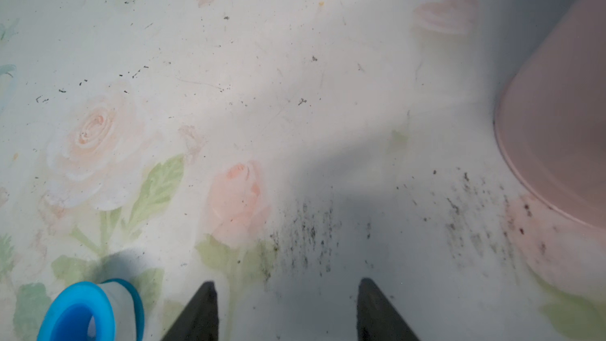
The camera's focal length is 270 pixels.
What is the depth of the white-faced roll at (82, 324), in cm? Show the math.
Actual size: about 5.7 cm
Opposite edges: (41, 324), (143, 324)
Apparent size = 143 - 41 = 102 px
Distance = focal length * actual size / apparent size = 270 * 5.7 / 102 = 15.1 cm
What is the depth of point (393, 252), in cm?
14.2
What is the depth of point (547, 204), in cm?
13.0
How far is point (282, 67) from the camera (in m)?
0.204
